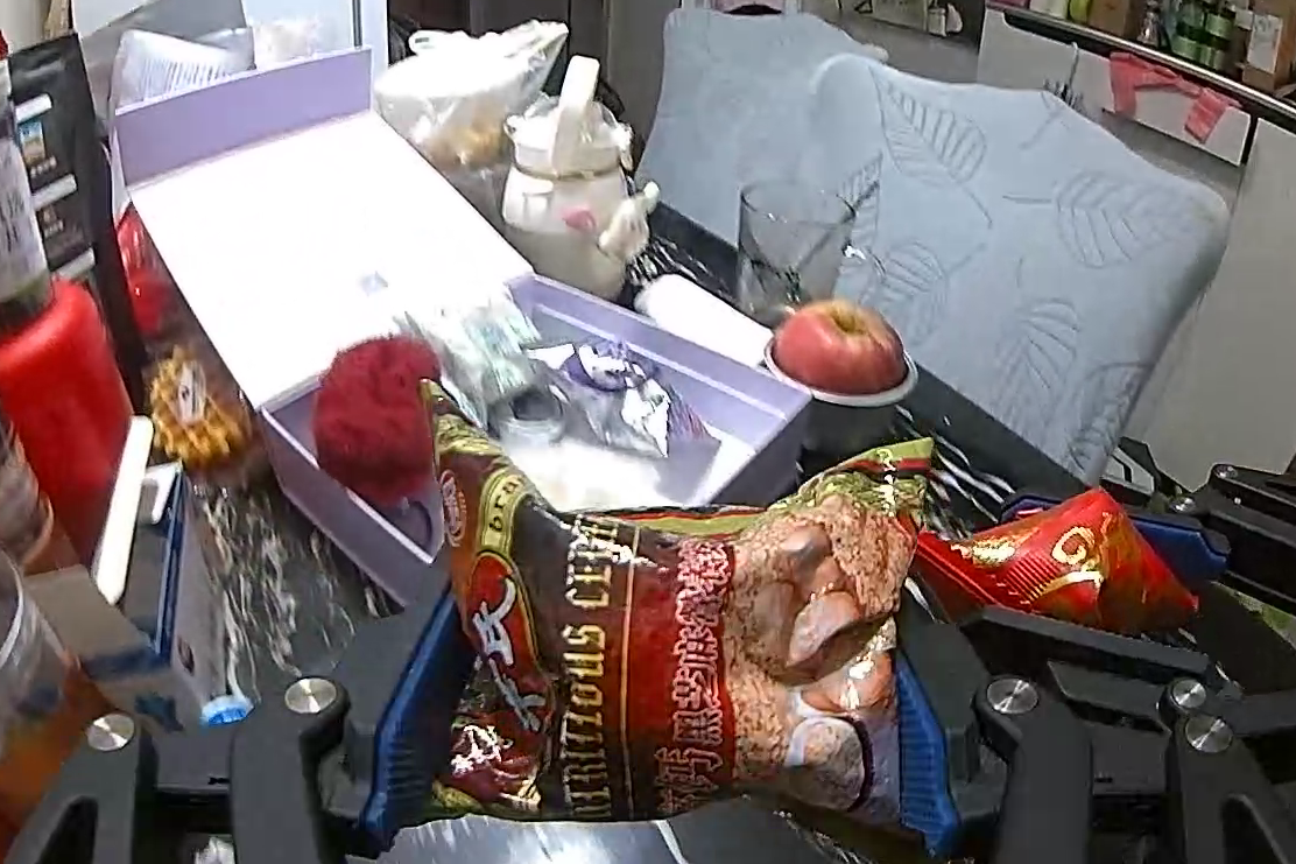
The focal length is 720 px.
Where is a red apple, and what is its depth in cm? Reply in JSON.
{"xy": [833, 344], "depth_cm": 40.3}
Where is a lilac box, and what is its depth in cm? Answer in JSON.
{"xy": [270, 187], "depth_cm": 44.4}
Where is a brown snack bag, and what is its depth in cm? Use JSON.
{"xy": [659, 660], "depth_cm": 7.9}
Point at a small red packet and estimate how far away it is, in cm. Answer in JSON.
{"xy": [1073, 560], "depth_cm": 12.2}
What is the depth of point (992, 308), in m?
0.589
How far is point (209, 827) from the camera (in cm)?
6.1
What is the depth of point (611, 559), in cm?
8.2
